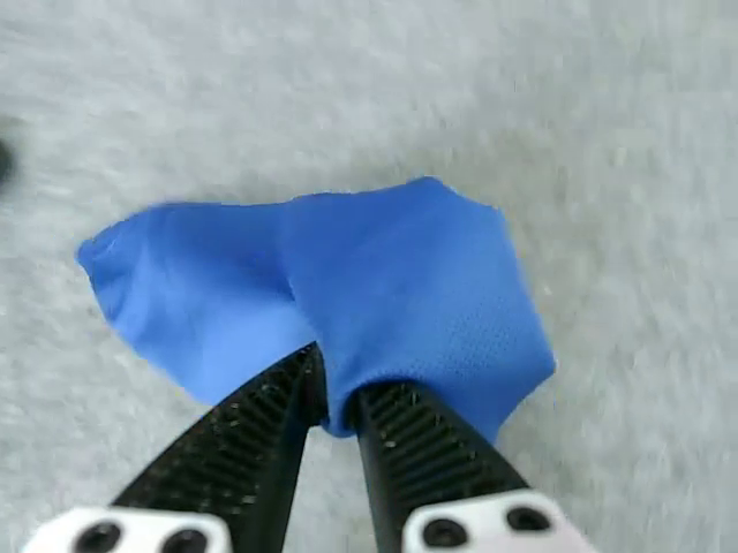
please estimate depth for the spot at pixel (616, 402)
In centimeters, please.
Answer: 30.2 cm.
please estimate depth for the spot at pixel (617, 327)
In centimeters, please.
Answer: 30.6 cm.
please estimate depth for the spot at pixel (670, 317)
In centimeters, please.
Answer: 30.8 cm.
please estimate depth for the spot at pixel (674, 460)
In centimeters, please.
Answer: 30.3 cm.
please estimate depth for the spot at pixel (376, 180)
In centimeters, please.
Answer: 30.3 cm.
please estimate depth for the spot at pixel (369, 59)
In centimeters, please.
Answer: 30.9 cm.
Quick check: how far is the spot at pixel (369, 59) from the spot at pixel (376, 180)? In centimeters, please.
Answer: 7.2 cm.
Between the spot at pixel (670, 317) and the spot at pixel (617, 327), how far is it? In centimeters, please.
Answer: 3.3 cm.
